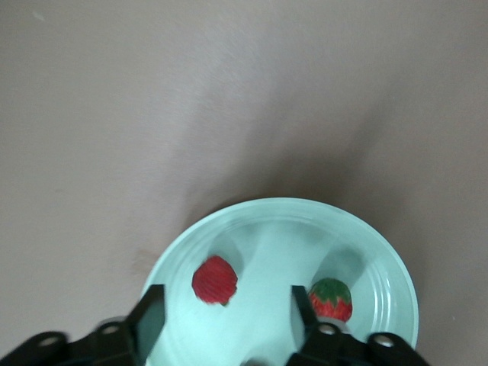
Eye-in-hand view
I'm curious how wide the strawberry at (214, 281) is.
Answer:
about 2.9 cm
depth of the strawberry at (214, 281)
Answer:
about 19.9 cm
